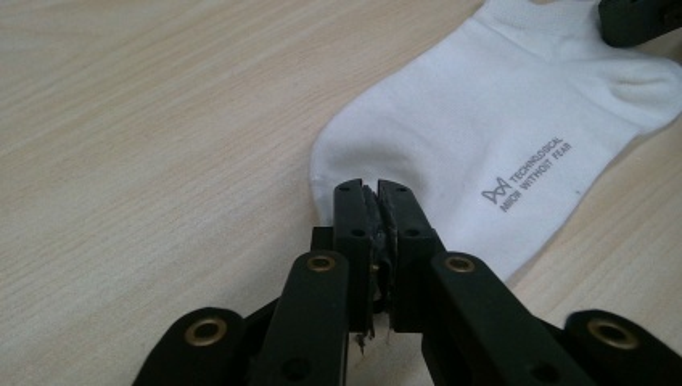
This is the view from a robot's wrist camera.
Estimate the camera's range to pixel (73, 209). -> 0.109 m.
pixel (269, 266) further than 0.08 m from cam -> Yes.
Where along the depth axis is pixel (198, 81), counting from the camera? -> 0.135 m.
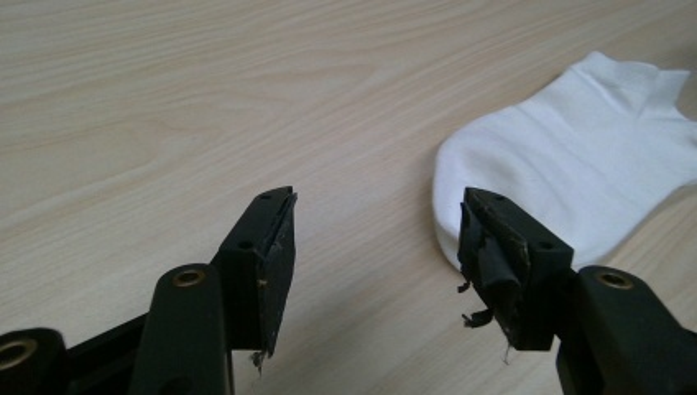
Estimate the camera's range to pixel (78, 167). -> 0.149 m.
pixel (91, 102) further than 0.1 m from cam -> Yes.
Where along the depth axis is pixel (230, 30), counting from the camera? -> 0.208 m.
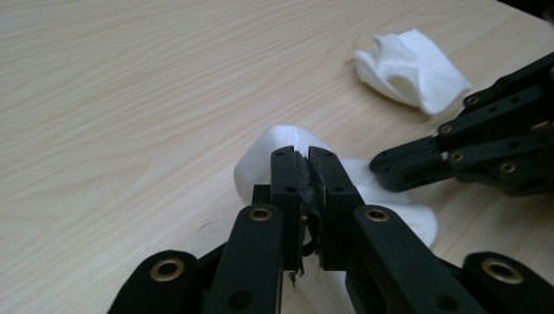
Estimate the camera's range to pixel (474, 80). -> 0.278 m.
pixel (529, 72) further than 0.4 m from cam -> No.
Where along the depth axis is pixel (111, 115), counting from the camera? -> 0.211 m.
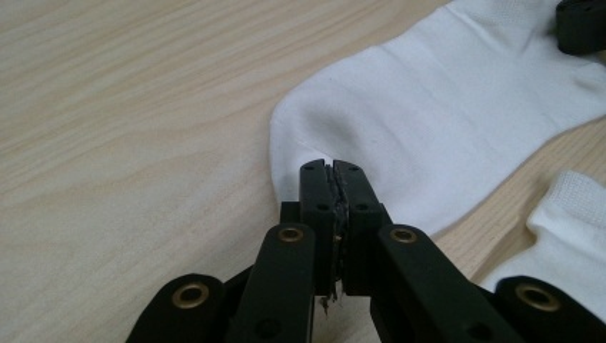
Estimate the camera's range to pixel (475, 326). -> 0.048 m.
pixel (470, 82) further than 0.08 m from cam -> Yes.
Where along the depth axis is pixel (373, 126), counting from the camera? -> 0.115 m.
